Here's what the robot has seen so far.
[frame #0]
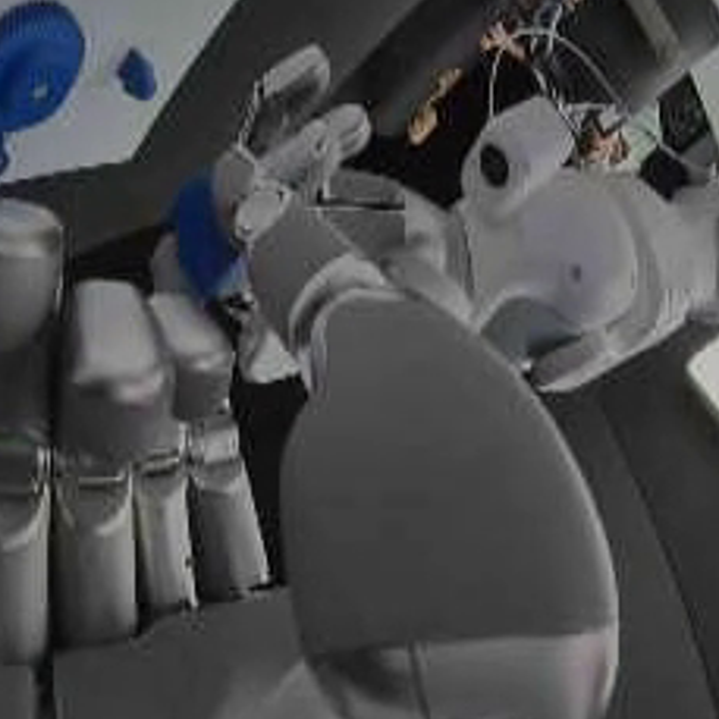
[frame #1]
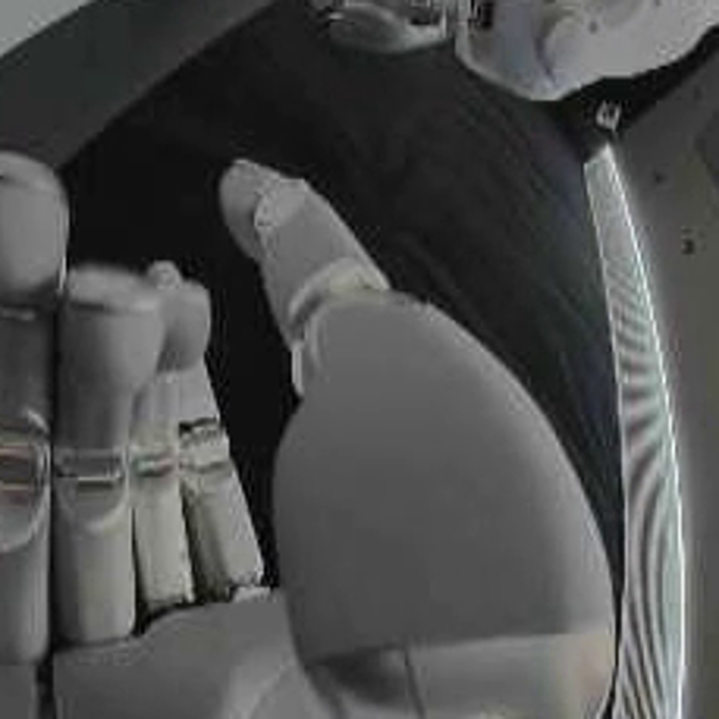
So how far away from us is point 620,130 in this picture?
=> 251.2 centimeters.
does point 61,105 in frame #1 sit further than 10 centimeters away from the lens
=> Yes.
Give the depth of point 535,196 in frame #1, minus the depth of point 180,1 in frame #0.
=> 156.7 centimeters.
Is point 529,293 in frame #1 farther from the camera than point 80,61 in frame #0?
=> Yes.
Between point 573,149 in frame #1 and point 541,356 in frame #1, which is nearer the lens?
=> Point 541,356 in frame #1.
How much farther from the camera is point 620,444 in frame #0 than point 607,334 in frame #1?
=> 42.0 centimeters.
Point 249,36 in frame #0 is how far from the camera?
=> 30.6 centimeters.
